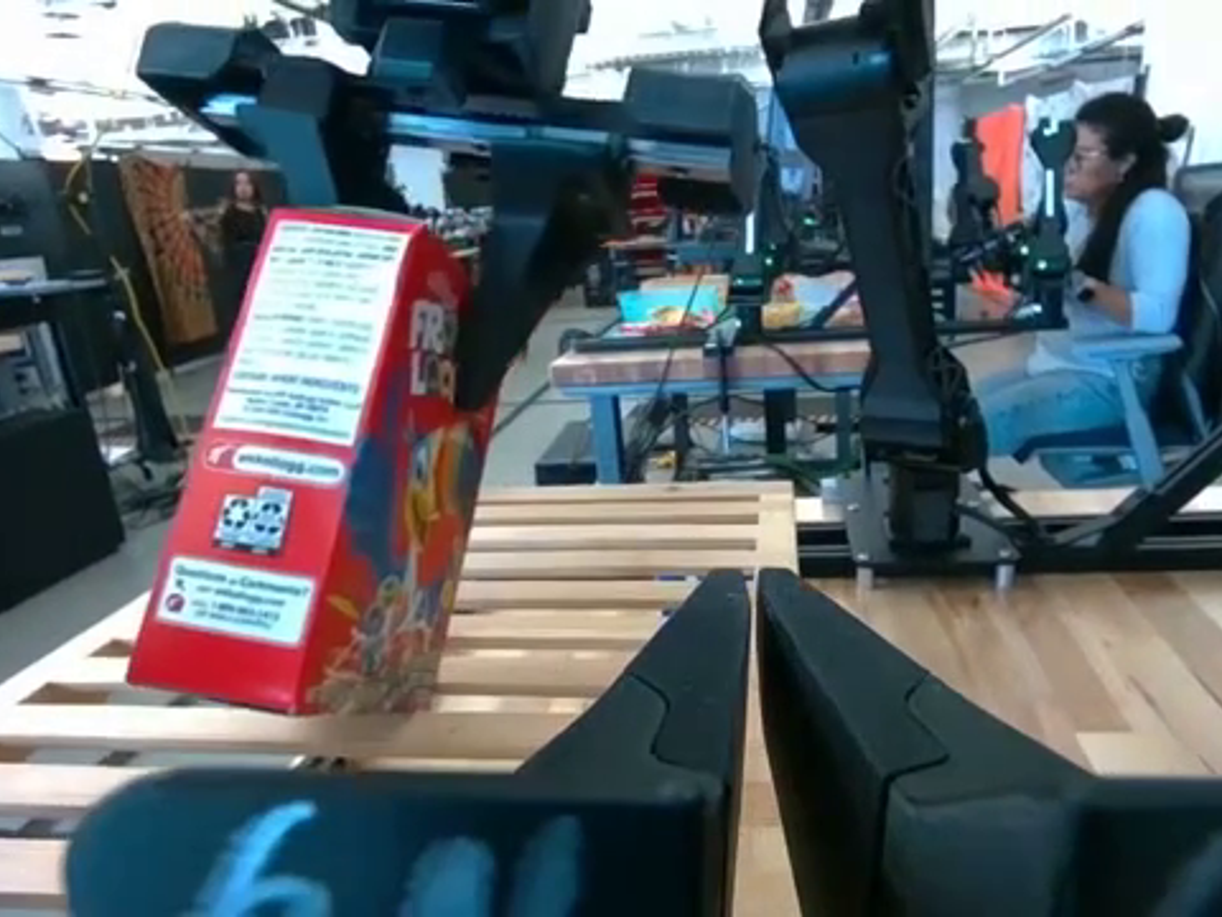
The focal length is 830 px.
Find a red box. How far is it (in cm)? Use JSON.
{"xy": [296, 625], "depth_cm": 18.5}
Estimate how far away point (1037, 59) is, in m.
4.348
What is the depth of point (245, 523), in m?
0.190
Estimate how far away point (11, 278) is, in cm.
369.7
